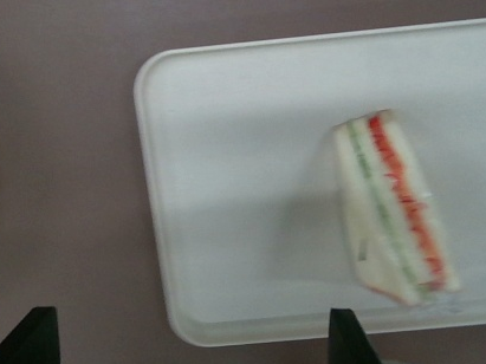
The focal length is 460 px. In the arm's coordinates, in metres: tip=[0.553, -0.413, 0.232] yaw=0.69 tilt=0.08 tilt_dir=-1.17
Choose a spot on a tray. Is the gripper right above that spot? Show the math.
Tray: at (240, 184)
Spot straight below the gripper: (221, 165)
Error right in the picture ≈ 0.016 m
Error up in the picture ≈ -0.017 m
Picture right, in the arm's axes = (cos(yaw), sin(yaw)) = (cos(0.69), sin(0.69)) = (0.771, 0.637)
Picture up, in the arm's axes = (-sin(yaw), cos(yaw)) = (-0.637, 0.771)
Move = error right · picture right + error up · picture up = 0.016 · (0.771, 0.637) + (-0.017) · (-0.637, 0.771) = (0.023, -0.003) m
New position = tip + move = (0.553, -0.413) + (0.023, -0.003) = (0.576, -0.416) m
Length of the move = √(0.023² + (-0.003)²) = 0.023 m
Lined up (within 0.02 m)? 0.023 ≥ 0.02, so no
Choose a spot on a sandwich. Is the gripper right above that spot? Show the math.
Sandwich: at (393, 208)
Spot straight below the gripper: (221, 165)
Error right in the picture ≈ 0.124 m
Error up in the picture ≈ -0.018 m
Picture right, in the arm's axes = (cos(yaw), sin(yaw)) = (cos(0.69), sin(0.69)) = (0.771, 0.637)
Picture up, in the arm's axes = (-sin(yaw), cos(yaw)) = (-0.637, 0.771)
Move = error right · picture right + error up · picture up = 0.124 · (0.771, 0.637) + (-0.018) · (-0.637, 0.771) = (0.107, 0.065) m
New position = tip + move = (0.553, -0.413) + (0.107, 0.065) = (0.660, -0.348) m
Length of the move = √(0.107² + 0.065²) = 0.125 m
Lined up (within 0.02 m)? 0.125 ≥ 0.02, so no
